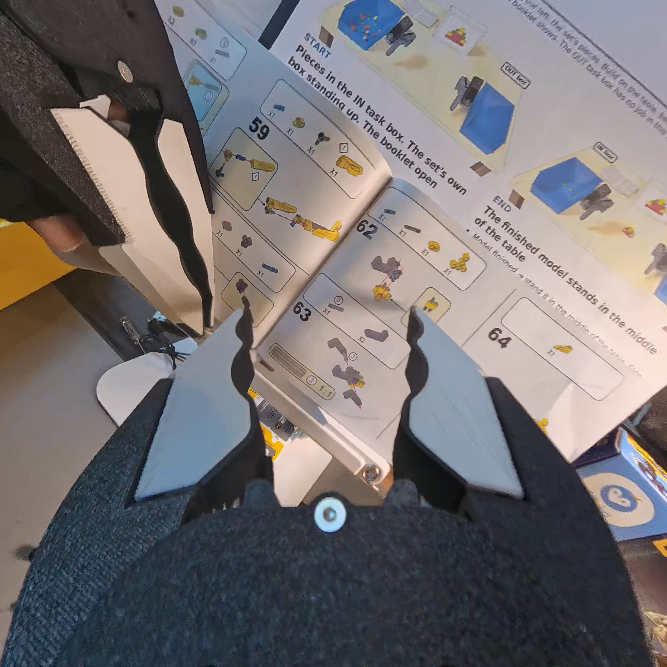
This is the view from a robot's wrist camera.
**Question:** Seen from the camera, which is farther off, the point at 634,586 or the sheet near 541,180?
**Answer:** The point at 634,586 is more distant.

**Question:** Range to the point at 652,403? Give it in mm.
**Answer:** Depth: 1254 millimetres.

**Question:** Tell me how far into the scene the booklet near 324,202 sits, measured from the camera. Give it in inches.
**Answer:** Roughly 5.9 inches.

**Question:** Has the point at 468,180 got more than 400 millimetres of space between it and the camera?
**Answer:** No.

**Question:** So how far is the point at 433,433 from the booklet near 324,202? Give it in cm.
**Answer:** 12.8 centimetres

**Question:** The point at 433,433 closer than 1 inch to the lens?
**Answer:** No.

